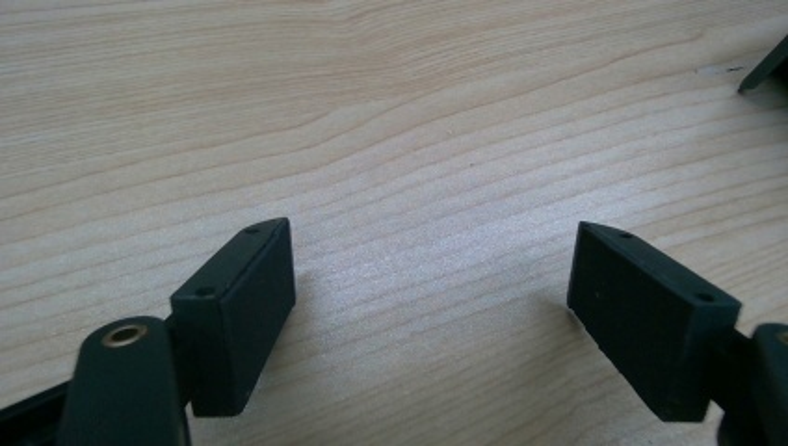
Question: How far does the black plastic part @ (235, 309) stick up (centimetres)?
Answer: 3.8

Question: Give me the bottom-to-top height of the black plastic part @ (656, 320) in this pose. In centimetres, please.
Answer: 4.0

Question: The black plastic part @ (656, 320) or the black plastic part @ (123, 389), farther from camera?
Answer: black plastic part @ (656, 320)

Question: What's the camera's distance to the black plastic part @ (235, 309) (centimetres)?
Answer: 7.5

